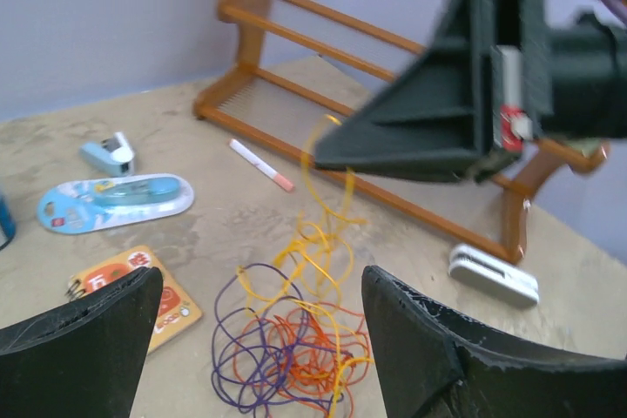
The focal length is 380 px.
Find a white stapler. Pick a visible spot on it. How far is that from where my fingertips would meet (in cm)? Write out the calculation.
Where the fingertips would meet: at (259, 276), depth ~ 14.8 cm
White stapler: at (489, 274), depth ~ 44.0 cm
Ahead = object depth - fingertip depth = 44.0 - 14.8 = 29.2 cm
Right of the fingertips ~ 25.7 cm
Down from the fingertips ~ 4.9 cm
Straight-line distance = sqrt(ahead**2 + right**2 + down**2) = sqrt(29.2**2 + 25.7**2 + 4.9**2) = 39.2 cm
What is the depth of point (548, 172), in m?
0.49
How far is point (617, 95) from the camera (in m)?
0.17
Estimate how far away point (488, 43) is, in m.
0.18
